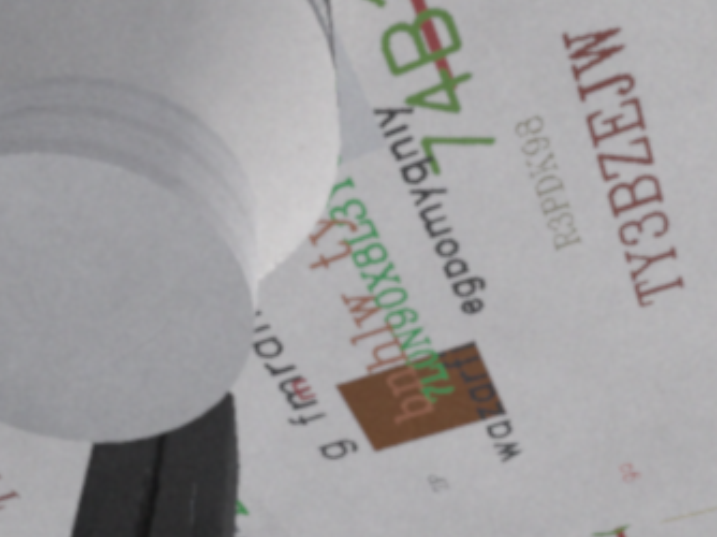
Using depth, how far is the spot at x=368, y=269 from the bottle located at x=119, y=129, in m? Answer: Around 0.122 metres.
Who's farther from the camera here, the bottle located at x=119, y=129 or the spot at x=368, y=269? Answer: The spot at x=368, y=269.
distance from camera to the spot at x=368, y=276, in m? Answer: Around 0.186 metres.
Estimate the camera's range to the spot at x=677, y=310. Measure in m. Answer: Around 0.195 metres.
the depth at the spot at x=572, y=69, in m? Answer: Around 0.160 metres.
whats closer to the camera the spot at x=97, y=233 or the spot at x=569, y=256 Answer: The spot at x=97, y=233.
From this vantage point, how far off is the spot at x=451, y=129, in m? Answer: Around 0.166 metres.
